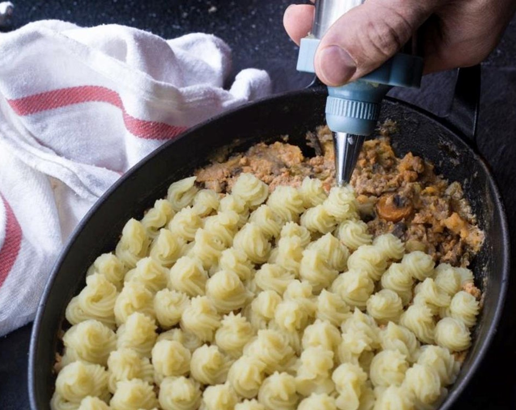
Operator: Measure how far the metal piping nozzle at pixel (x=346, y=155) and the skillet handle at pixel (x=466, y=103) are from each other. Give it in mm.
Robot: 80 mm
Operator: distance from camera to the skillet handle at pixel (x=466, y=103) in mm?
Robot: 678 mm
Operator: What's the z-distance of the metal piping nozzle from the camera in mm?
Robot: 662 mm
